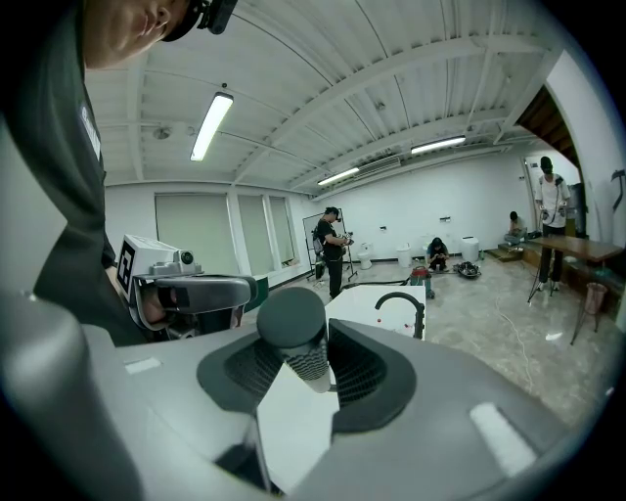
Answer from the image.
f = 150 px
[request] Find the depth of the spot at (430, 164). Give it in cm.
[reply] 301 cm
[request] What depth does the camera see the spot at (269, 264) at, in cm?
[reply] 410 cm
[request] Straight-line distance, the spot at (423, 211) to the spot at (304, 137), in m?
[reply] 3.63 m
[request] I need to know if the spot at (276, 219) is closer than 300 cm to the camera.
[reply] No
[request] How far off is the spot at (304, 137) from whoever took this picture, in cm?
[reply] 232 cm
